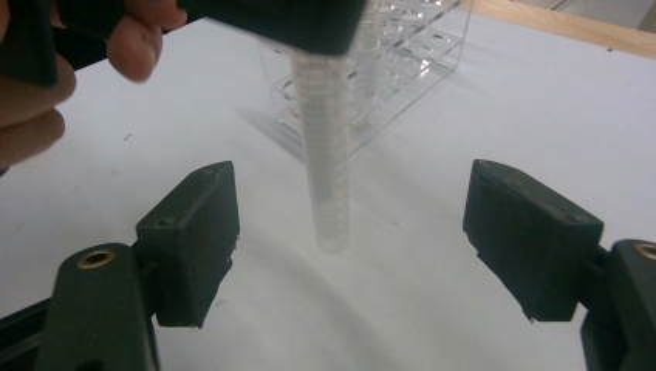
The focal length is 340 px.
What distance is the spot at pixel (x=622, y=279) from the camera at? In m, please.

0.061 m from the camera.

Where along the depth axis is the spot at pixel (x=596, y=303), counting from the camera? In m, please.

The camera is 0.067 m from the spot at pixel (x=596, y=303).

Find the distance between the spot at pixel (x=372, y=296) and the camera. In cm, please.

18.2 cm or so.

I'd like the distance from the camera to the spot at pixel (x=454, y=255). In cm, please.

Somewhere near 19.3 cm.

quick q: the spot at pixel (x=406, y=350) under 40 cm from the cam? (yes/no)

Yes

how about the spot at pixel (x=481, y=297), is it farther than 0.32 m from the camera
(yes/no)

No

